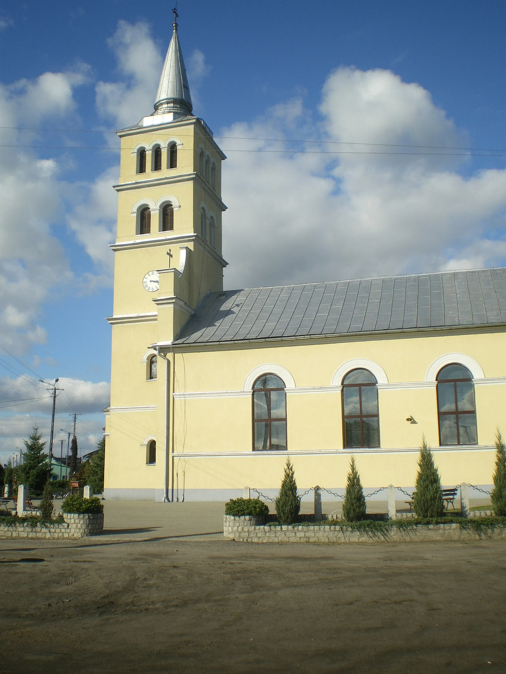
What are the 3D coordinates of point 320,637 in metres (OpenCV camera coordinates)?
(0.77, 3.42, 6.57)

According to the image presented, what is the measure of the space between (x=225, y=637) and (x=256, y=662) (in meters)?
0.90

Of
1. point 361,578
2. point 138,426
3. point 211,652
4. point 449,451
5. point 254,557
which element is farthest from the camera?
point 138,426

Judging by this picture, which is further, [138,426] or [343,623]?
[138,426]

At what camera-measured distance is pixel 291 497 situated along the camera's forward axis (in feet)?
46.3

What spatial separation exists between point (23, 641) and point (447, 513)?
431 inches

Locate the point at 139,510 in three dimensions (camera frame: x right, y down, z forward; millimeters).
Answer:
(-4086, 6265, 20844)

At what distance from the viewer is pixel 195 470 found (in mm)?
22812

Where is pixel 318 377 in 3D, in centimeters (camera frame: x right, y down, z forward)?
(247, 154, 2195)

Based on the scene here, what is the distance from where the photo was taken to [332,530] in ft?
44.0

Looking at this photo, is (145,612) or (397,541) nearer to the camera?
(145,612)

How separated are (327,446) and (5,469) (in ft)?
87.6

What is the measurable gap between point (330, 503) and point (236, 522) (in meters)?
6.77

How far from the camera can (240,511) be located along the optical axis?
1407 centimetres

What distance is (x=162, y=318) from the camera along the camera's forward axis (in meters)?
24.5

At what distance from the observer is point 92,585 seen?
932 centimetres

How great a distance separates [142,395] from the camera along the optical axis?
1014 inches

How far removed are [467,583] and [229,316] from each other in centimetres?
1790

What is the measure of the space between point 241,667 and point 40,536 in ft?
36.5

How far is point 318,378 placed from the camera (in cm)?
2195

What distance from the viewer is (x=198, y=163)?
28719 mm

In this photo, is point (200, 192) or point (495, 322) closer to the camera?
point (495, 322)

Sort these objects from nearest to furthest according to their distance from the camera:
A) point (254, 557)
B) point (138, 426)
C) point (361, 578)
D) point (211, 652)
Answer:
point (211, 652) → point (361, 578) → point (254, 557) → point (138, 426)
